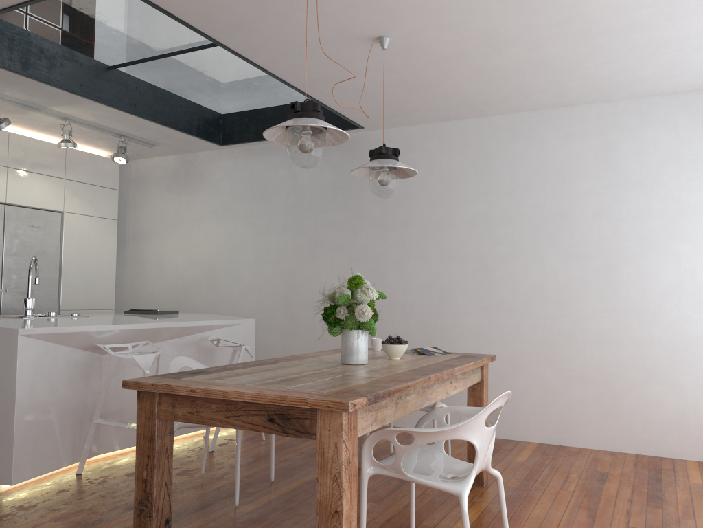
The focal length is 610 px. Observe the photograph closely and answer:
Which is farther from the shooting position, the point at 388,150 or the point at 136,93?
the point at 136,93

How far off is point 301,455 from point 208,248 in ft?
8.70

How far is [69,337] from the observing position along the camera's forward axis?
11.6ft

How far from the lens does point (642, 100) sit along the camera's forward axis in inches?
171

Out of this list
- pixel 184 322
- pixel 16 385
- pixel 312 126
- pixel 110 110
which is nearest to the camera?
pixel 312 126

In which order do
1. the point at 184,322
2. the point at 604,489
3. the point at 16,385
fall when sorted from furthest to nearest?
the point at 184,322 → the point at 604,489 → the point at 16,385

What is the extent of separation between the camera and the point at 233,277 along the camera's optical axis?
19.2 ft

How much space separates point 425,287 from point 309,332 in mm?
1159

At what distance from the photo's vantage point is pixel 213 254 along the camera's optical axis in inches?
236

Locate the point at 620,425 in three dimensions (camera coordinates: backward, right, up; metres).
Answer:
(-4.27, 1.89, -1.13)

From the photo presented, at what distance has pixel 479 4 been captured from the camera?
300 centimetres

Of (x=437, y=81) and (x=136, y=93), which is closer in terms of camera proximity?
(x=437, y=81)

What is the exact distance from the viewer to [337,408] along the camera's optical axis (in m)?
1.90

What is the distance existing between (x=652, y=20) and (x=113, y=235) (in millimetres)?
5110

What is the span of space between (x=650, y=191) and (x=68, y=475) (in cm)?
420

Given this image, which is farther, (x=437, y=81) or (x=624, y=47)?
(x=437, y=81)

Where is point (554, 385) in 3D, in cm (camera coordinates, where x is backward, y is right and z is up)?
(-449, 150, -89)

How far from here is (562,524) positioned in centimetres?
287

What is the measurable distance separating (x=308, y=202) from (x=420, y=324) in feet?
4.99

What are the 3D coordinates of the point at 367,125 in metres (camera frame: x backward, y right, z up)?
(-5.13, 0.14, 1.16)

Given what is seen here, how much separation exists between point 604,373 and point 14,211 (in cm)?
496

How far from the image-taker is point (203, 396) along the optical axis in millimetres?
2134

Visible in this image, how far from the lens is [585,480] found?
3.58m
